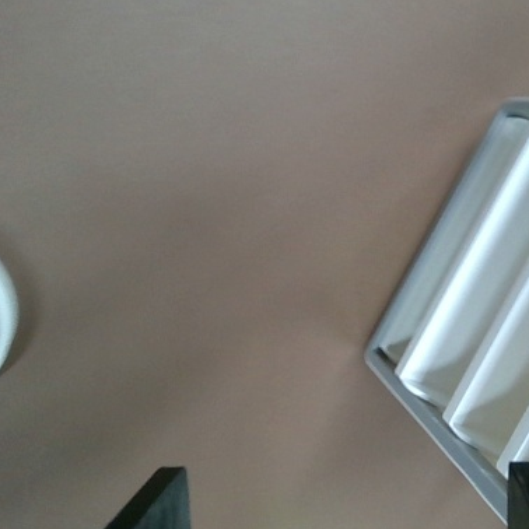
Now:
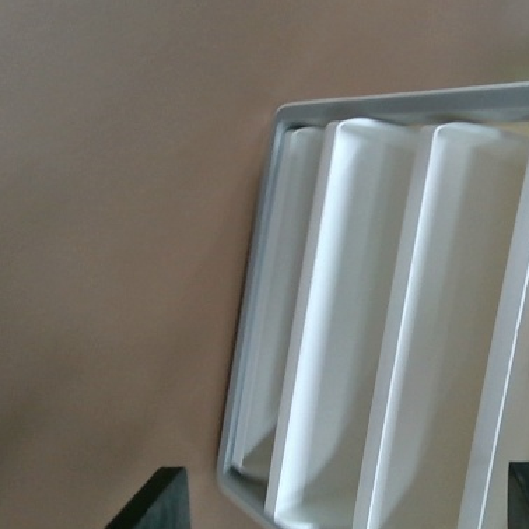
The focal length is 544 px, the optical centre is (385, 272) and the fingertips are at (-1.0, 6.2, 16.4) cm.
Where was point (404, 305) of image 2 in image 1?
out of view
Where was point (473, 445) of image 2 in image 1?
out of view
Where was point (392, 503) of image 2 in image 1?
[487, 396]
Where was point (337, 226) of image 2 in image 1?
[517, 188]
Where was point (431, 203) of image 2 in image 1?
out of view
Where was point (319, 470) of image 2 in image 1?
[442, 365]
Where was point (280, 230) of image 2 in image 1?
[473, 189]
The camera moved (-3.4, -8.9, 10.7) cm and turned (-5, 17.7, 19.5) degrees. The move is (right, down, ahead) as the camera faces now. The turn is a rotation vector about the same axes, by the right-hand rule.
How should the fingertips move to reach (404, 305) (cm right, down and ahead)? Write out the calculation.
Match in image 1: out of view, so can't triangulate
Depth by eye ≈ 29.7 cm
Right of the camera = (x - centre x) · depth / focal length = (404 - 385) · 29.7 / 544 = 1.0 cm
Down from the camera = (y - centre y) · depth / focal length = (305 - 272) · 29.7 / 544 = 1.8 cm
Offset = (right, down, depth) - fingertips = (1.0, 1.8, 29.7) - (-1.0, 6.2, 16.4) = (2.0, -4.4, 13.3) cm
Between the fingers? no
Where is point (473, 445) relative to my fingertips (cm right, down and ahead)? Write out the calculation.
Match in image 1: out of view, so can't triangulate
Depth by eye ≈ 25.8 cm
Right of the camera = (x - centre x) · depth / focal length = (473 - 385) · 25.8 / 544 = 4.2 cm
Down from the camera = (y - centre y) · depth / focal length = (445 - 272) · 25.8 / 544 = 8.2 cm
Offset = (right, down, depth) - fingertips = (4.2, 8.2, 25.8) - (-1.0, 6.2, 16.4) = (5.2, 2.0, 9.4) cm
Between the fingers? no
